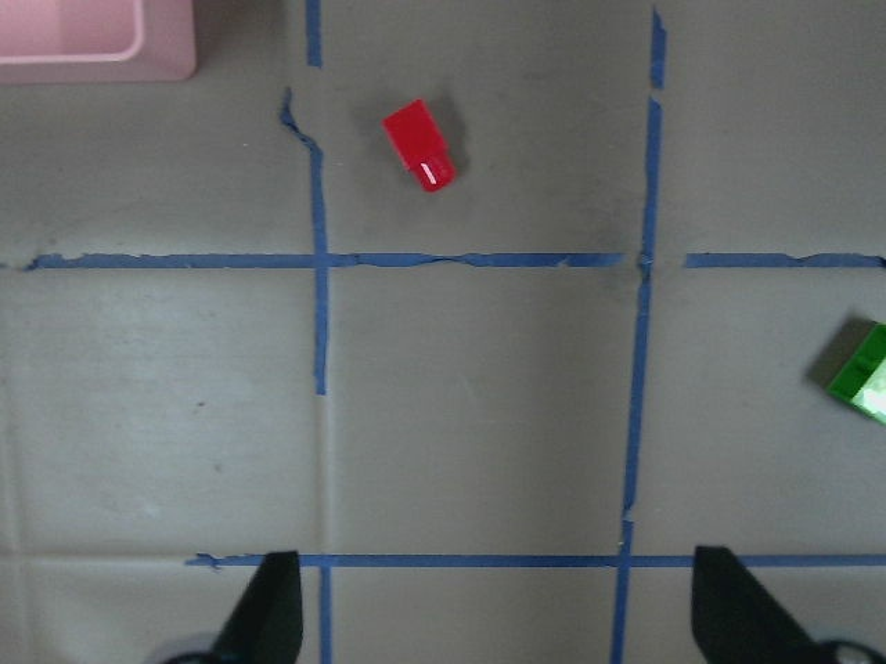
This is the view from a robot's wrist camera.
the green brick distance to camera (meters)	0.464
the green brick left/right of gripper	right
